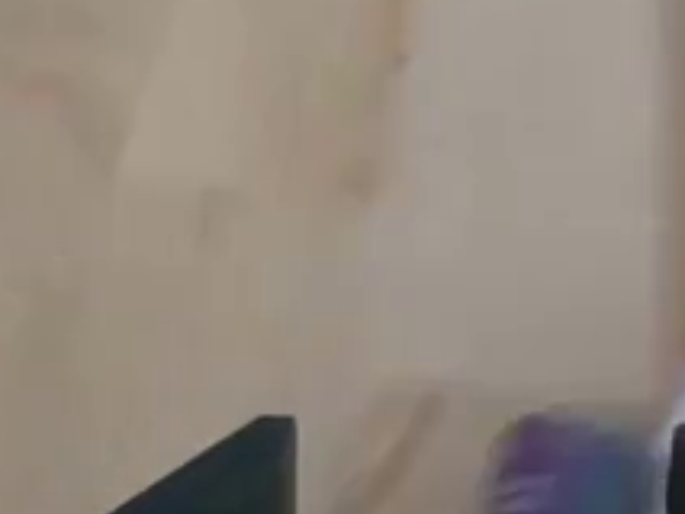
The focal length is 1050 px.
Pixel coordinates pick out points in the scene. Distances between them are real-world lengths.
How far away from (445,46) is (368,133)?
0.025 meters

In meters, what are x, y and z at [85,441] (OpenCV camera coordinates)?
(-0.036, 0.026, 0.151)

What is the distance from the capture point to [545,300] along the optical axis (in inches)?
6.14

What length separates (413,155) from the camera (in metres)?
0.176

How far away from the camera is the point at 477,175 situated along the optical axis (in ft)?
0.565

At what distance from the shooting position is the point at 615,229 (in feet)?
0.532

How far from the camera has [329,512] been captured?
14.0 cm

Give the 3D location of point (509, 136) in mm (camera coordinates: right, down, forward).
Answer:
(29, -20, 176)

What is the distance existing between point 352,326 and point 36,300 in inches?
1.98

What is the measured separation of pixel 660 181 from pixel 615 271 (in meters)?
0.020

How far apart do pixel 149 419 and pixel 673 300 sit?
0.079 m

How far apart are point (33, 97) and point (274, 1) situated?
48mm

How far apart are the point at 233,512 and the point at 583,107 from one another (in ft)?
0.388

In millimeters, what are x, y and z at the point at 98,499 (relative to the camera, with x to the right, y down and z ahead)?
(-33, 33, 145)

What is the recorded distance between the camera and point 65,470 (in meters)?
0.148

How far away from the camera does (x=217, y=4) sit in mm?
205

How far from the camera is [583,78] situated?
0.183m

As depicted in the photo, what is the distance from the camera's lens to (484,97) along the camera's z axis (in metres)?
0.182
